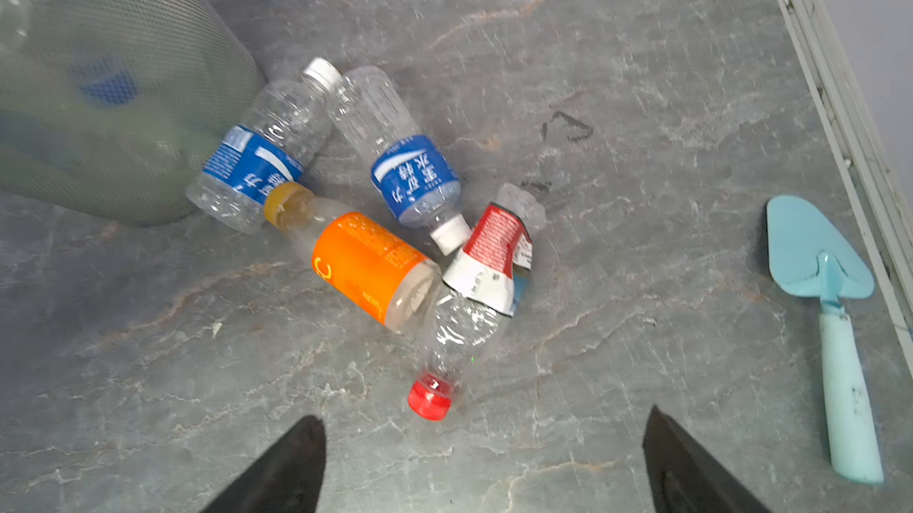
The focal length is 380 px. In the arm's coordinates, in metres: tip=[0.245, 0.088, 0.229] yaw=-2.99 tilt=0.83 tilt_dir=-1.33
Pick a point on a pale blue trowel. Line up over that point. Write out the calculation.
Pale blue trowel: at (816, 267)
Spot straight below the gripper: (506, 390)
Error right in the image: about 0.235 m
Error up in the image: about 0.079 m
Image right, in the arm's axes = (cos(yaw), sin(yaw)) = (cos(-2.99), sin(-2.99)) = (-0.989, -0.151)
Image up, in the arm's axes = (-sin(yaw), cos(yaw)) = (0.151, -0.989)
Move = error right * image right + error up * image up = 0.235 * (-0.989, -0.151) + 0.079 * (0.151, -0.989) = (-0.220, -0.114) m
Goal = tip + move = (0.245, 0.088) + (-0.220, -0.114) = (0.025, -0.026) m
Distance to move = sqrt((-0.220)^2 + (-0.114)^2) = 0.248 m
Lined up to begin with (within 0.02 m)? 0.248 >= 0.02, so no
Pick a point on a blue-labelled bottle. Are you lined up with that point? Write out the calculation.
Blue-labelled bottle: at (413, 176)
Spot straight below the gripper: (506, 390)
Error right in the image: about -0.067 m
Error up in the image: about 0.149 m
Image right, in the arm's axes = (cos(yaw), sin(yaw)) = (cos(-2.99), sin(-2.99)) = (-0.989, -0.151)
Image up, in the arm's axes = (-sin(yaw), cos(yaw)) = (0.151, -0.989)
Move = error right * image right + error up * image up = -0.067 * (-0.989, -0.151) + 0.149 * (0.151, -0.989) = (0.089, -0.137) m
Goal = tip + move = (0.245, 0.088) + (0.089, -0.137) = (0.334, -0.049) m
Distance to move = sqrt(0.089^2 + (-0.137)^2) = 0.163 m
Lined up (within 0.02 m)? 0.163 >= 0.02, so no
